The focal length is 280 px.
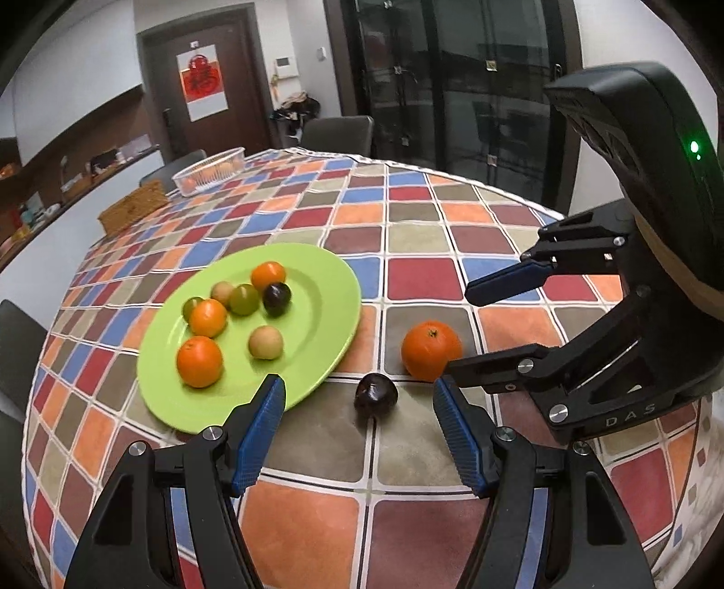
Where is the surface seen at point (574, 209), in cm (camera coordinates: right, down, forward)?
(88.7, -40.8, 84.0)

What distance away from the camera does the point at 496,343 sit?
19.4 centimetres

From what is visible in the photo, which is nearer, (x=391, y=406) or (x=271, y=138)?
(x=391, y=406)

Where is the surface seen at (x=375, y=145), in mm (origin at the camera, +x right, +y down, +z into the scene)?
(120, -1209, 1822)

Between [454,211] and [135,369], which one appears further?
[454,211]

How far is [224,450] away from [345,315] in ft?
0.491

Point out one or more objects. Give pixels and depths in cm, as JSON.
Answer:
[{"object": "green plate", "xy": [316, 326], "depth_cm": 21.6}, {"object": "dark plum", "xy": [375, 395], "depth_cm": 15.7}, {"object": "wooden box", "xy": [133, 210], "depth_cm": 64.8}, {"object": "orange", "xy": [431, 350], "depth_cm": 16.4}]

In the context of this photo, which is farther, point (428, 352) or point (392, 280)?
point (392, 280)

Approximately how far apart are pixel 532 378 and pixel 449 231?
0.265 metres

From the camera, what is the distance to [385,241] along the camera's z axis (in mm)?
317

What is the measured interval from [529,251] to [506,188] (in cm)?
134.4

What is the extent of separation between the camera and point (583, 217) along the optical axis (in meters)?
0.122

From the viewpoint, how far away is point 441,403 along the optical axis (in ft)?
0.346

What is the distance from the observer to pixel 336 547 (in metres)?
0.108

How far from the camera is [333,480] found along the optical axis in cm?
13.9

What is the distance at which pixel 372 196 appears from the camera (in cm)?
42.8

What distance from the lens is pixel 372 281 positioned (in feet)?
0.871

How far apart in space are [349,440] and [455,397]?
0.288 ft
